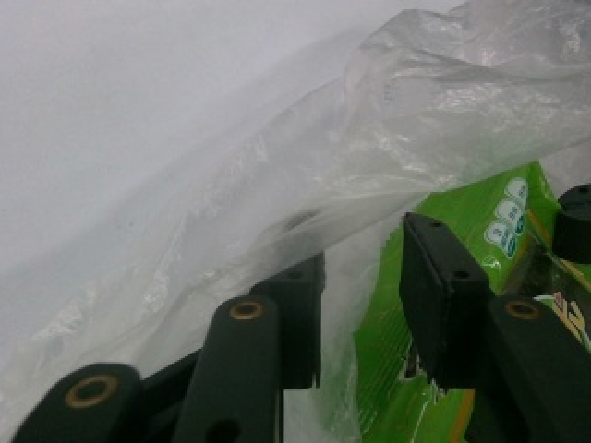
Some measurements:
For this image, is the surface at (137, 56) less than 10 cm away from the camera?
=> Nope
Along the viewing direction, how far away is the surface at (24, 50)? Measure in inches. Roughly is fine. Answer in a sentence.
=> Looking through the camera, the surface at (24, 50) is about 6 in away.
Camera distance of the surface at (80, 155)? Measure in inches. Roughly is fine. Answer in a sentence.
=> Along the camera's viewing axis, the surface at (80, 155) is 6 in out.
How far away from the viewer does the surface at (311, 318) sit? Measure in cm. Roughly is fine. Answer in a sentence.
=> The camera is separated from the surface at (311, 318) by 8 cm.
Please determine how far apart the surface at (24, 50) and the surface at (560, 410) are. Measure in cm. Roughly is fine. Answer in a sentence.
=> The Euclidean distance from the surface at (24, 50) to the surface at (560, 410) measures 19 cm.
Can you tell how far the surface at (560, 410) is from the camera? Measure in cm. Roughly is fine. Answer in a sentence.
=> The distance from the camera to the surface at (560, 410) is 4 cm.
